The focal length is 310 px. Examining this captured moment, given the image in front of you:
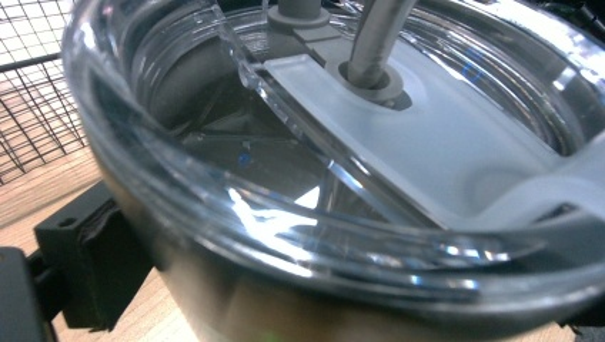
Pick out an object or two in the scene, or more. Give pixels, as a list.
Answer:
- grey straw (378, 36)
- clear lid (443, 143)

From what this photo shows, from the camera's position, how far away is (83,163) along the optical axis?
0.788ft

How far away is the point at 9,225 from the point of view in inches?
7.87

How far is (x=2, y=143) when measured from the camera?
9.59 inches

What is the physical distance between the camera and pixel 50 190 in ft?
0.724
